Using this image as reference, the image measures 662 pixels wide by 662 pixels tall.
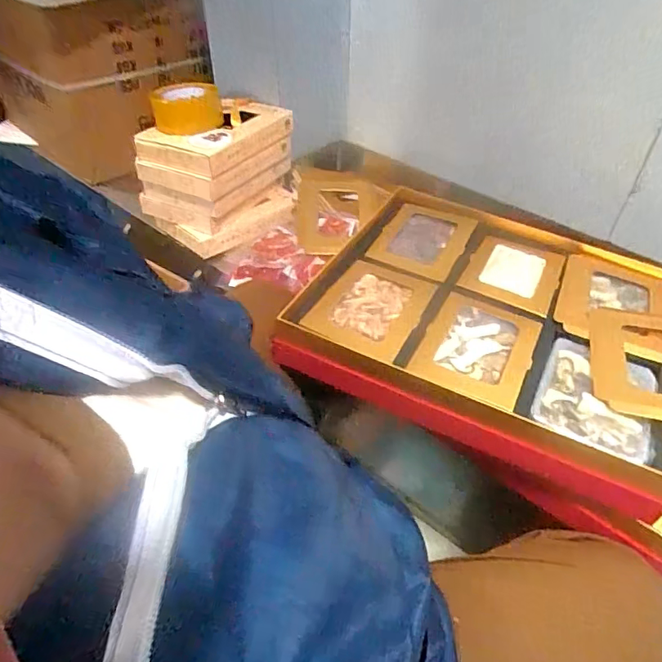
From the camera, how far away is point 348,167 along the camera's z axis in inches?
47.55

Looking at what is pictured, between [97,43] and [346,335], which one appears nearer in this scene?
[346,335]

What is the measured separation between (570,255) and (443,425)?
389mm

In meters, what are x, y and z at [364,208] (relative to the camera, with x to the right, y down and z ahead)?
(0.073, -0.263, 1.104)

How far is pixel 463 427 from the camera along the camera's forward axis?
59.6cm

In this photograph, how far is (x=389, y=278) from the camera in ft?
2.465

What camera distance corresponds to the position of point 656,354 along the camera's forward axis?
0.654 m

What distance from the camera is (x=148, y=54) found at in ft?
3.766

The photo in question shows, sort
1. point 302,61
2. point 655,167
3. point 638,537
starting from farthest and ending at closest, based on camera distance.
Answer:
point 302,61, point 655,167, point 638,537

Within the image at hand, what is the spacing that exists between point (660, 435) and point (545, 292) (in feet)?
0.819

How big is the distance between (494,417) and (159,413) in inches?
17.57

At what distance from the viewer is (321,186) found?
3.384 ft

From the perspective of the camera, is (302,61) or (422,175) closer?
(302,61)

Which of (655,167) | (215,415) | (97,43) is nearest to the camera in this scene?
(215,415)

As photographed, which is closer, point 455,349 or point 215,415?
point 215,415

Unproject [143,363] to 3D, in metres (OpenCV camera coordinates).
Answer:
(-0.070, 0.012, 0.191)

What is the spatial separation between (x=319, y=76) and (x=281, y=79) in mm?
92

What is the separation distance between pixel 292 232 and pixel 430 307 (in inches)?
16.06

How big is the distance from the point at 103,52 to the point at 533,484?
1.164 m

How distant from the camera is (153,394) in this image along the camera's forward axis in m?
0.213

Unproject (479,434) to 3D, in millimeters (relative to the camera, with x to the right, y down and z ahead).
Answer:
(171, 119, 591)

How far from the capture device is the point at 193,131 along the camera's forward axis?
92.6cm

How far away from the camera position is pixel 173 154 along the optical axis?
878mm
